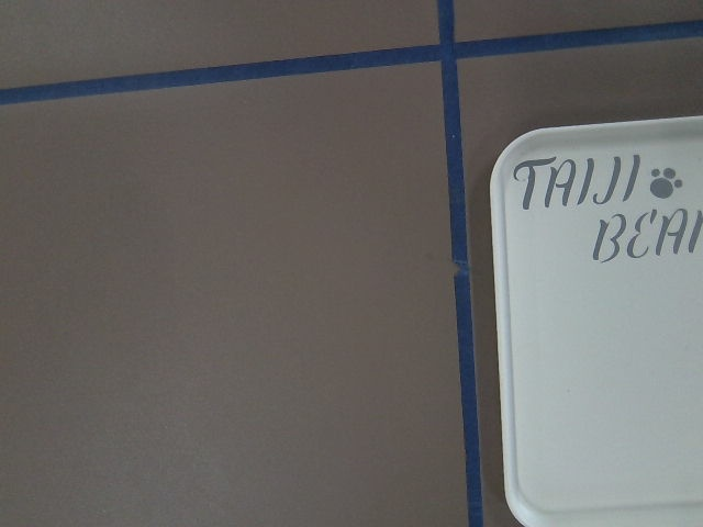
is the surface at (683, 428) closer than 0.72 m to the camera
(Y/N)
Y

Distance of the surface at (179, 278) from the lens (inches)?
14 in

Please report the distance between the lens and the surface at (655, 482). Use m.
0.34 m

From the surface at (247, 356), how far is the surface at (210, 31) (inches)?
8 in

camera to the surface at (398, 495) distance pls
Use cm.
35 cm

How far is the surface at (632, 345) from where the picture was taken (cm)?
33 cm

